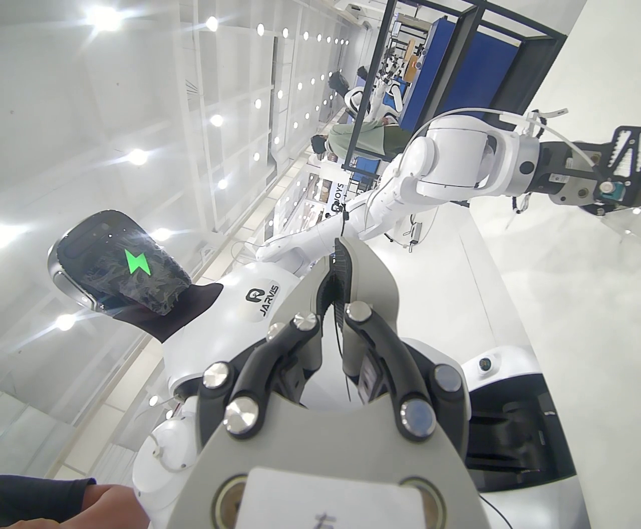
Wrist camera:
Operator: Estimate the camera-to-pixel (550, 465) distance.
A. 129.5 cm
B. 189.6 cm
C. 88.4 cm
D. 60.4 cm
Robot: D. 60.4 cm
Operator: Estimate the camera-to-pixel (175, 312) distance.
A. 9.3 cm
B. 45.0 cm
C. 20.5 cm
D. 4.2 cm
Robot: B. 45.0 cm
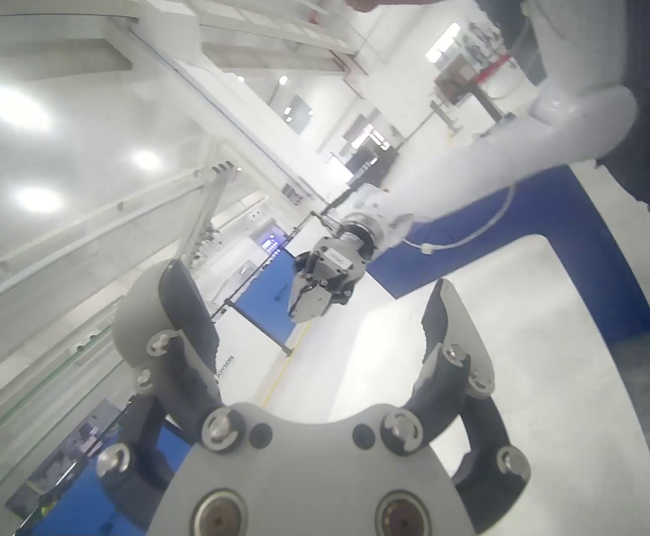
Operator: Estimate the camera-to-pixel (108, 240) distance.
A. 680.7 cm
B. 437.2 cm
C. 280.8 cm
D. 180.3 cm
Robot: B. 437.2 cm
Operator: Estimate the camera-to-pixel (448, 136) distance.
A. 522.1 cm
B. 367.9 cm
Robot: A. 522.1 cm
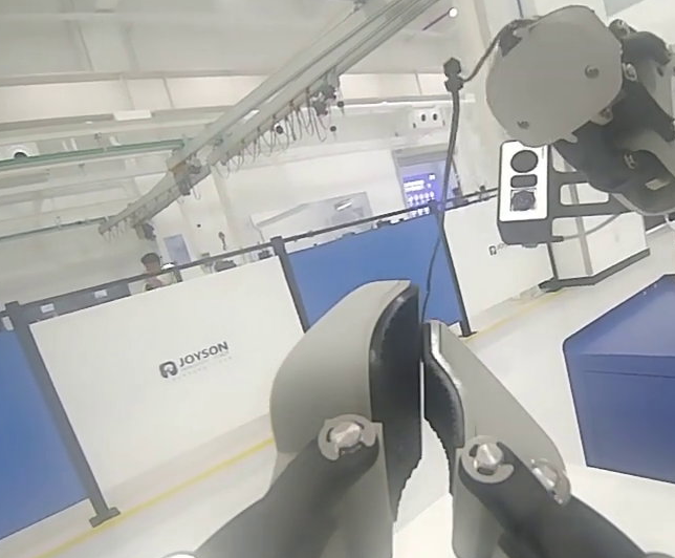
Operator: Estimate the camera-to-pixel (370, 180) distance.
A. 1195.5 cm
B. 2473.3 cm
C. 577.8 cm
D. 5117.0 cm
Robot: C. 577.8 cm
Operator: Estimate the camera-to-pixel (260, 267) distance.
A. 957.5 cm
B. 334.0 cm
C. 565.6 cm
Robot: B. 334.0 cm
